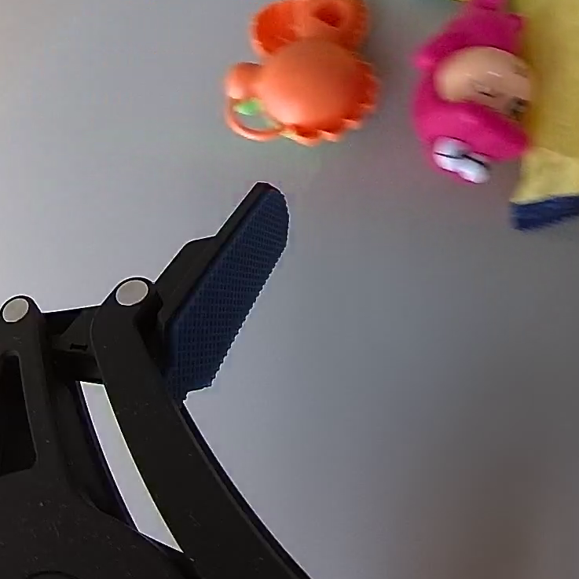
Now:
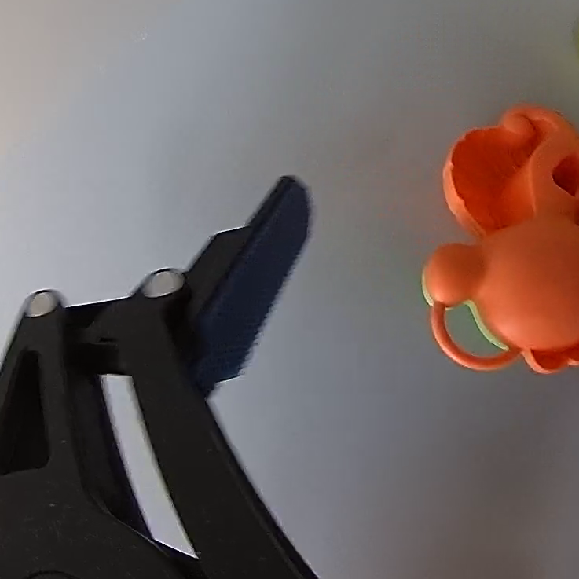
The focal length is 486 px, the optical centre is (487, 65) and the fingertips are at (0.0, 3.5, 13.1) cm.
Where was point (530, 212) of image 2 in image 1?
[299, 38]
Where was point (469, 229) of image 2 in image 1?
[267, 61]
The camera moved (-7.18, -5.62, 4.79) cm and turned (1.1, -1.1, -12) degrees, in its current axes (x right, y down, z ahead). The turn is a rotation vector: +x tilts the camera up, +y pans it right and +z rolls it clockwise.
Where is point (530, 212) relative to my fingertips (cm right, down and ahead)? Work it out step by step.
In image 1: (299, 38)
Lens distortion: small
With the camera's turn undone = (299, 38) rotated by (-1.1, 1.1, 12) degrees = (319, 10)
Parallax in x = 319 − 530 = -211 px
Pixels from centre = 319 − 487 = -168 px
Depth = (focal length × move right − pixels from centre × move ahead) ÷ parallax = (486 × (-7.18) − (-168) × 4.79) ÷ (-211) = (-3489.48 − (-804.72)) ÷ (-211) = -2684.76 ÷ (-211) = 12.7 cm
Right of the camera ≈ 1.2 cm
Down from the camera ≈ 4.0 cm
Offset = (right, down, depth) − fingertips = (1.2, 4.0, 12.7) − (0.0, 3.5, 13.1) = (1.2, 0.5, -0.4) cm
Between the fingers? yes
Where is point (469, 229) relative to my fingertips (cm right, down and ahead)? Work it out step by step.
In image 1: (267, 61)
Lens distortion: large, but it has little effect on this depth
With the camera's turn undone = (267, 61) rotated by (-1.1, 1.1, 12) degrees = (283, 26)
Parallax in y = 26 − 229 = -203 px
Pixels from centre = 26 − 65 = -39 px
Depth = (focal length × move down − pixels from centre × move ahead) ÷ parallax = (486 × (-5.62) − (-39) × 4.79) ÷ (-203) = (-2731.32 − (-186.81)) ÷ (-203) = -2544.51 ÷ (-203) = 12.5 cm
Right of the camera ≈ -0.5 cm
Down from the camera ≈ 4.4 cm
Offset = (right, down, depth) − fingertips = (-0.5, 4.4, 12.5) − (0.0, 3.5, 13.1) = (-0.5, 0.9, -0.6) cm
Between the fingers? yes
